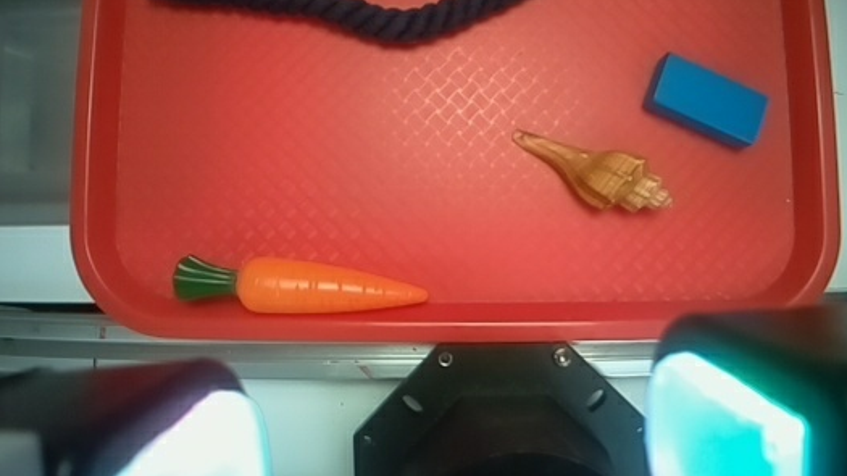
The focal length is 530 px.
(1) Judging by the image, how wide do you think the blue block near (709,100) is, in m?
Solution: About 0.03 meters.
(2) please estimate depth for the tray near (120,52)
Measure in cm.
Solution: About 28 centimeters.
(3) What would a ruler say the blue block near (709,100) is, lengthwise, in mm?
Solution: About 64 millimeters.
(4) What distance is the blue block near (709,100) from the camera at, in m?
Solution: About 0.28 meters.
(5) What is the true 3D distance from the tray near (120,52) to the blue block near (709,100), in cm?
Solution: About 32 centimeters.
